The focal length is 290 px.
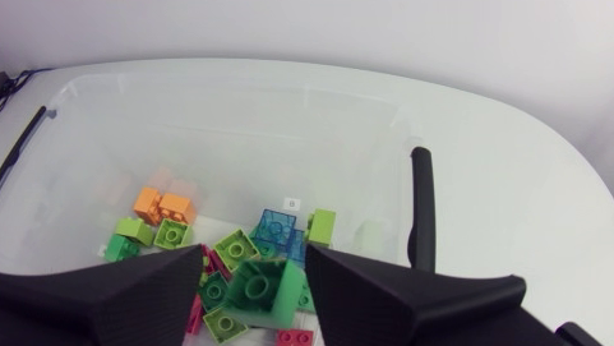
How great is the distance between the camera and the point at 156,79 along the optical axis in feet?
0.59

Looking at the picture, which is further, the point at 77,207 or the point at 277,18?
the point at 277,18

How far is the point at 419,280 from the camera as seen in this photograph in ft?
0.23

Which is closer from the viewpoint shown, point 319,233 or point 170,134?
point 170,134

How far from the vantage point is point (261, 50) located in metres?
0.48

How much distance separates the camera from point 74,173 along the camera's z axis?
0.20 metres

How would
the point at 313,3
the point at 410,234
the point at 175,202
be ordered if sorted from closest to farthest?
the point at 410,234, the point at 175,202, the point at 313,3

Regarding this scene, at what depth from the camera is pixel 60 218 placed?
0.19m

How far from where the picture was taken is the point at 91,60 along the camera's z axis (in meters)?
0.50

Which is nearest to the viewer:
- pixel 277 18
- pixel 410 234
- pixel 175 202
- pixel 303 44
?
pixel 410 234

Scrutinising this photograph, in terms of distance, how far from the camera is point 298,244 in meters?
0.27

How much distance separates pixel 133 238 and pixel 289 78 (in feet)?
1.07

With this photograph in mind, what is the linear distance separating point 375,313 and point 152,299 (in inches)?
2.32

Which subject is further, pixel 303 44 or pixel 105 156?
pixel 303 44

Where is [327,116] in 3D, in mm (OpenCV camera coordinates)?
(13, -35, 181)

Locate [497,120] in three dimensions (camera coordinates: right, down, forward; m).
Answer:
(0.338, -0.089, 0.425)

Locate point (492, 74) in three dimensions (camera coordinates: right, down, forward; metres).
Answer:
(0.348, -0.176, 0.434)

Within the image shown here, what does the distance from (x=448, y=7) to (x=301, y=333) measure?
468mm

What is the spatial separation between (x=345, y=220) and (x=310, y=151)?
82 mm

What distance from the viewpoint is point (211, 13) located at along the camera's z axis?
1.368ft

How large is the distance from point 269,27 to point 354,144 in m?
0.34

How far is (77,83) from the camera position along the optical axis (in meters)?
0.18

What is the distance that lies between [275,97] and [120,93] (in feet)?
0.41
